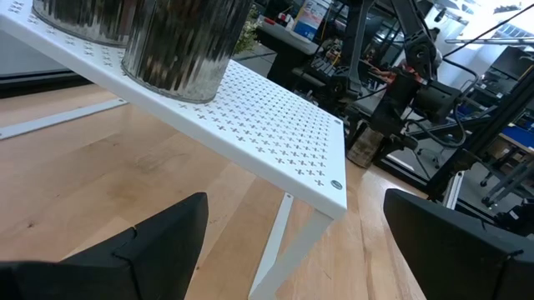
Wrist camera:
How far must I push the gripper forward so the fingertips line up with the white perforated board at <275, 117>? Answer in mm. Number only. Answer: 163
